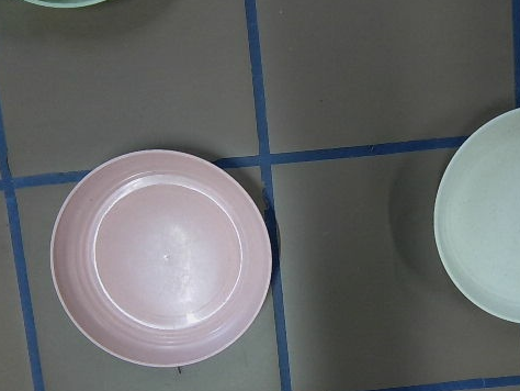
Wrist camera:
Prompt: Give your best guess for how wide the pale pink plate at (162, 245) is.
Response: The pale pink plate at (162, 245): about 20.2 cm.

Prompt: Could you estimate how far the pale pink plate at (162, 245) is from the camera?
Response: The depth is 48.8 cm.

